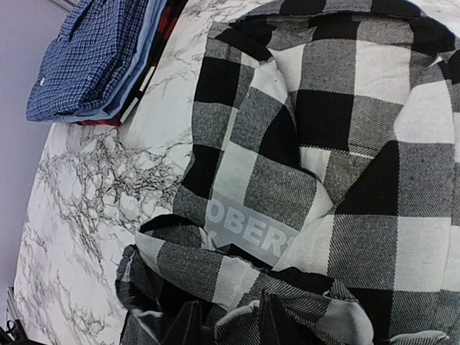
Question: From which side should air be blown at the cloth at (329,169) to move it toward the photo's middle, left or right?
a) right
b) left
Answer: a) right

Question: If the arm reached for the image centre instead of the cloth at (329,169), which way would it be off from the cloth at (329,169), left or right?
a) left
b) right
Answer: a) left

